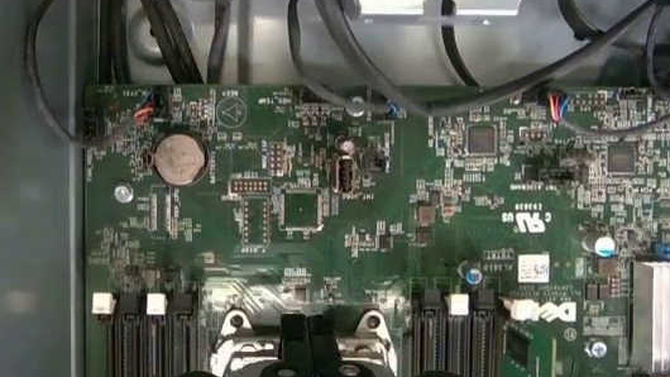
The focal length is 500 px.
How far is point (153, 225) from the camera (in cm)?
20.5
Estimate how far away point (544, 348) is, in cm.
17.5
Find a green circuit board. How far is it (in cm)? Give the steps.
Location: (317, 206)
Opposite edges: (85, 247), (631, 269)
Span in the image = sqrt((631 - 85)^2 + (269 - 247)^2) = 546 px
Physical span: about 22.5 cm
Depth = focal length * physical span / span in the image = 500 * 22.5 / 546 = 20.6 cm
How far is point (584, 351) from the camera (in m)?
0.206
